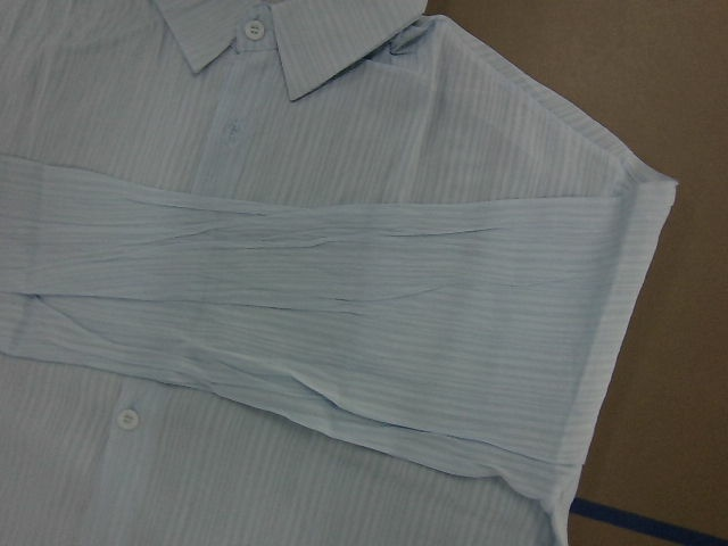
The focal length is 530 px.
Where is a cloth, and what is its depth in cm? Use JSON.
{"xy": [415, 290], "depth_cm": 32.2}
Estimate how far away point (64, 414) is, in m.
0.321
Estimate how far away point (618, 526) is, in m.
0.307
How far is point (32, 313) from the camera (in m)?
0.325
